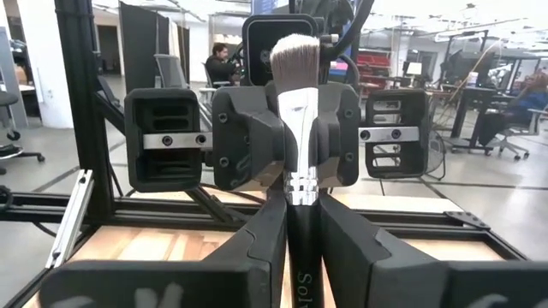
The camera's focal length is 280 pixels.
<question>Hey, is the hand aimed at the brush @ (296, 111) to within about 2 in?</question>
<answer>yes</answer>
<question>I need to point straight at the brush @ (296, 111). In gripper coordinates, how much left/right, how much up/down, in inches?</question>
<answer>Move 0.1 in left and 1.3 in up.</answer>
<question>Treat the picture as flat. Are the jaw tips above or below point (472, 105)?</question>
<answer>In the picture, the jaw tips are below point (472, 105).</answer>
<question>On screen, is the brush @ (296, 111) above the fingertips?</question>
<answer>Yes.</answer>
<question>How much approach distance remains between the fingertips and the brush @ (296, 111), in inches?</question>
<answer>It's 0.5 in.</answer>
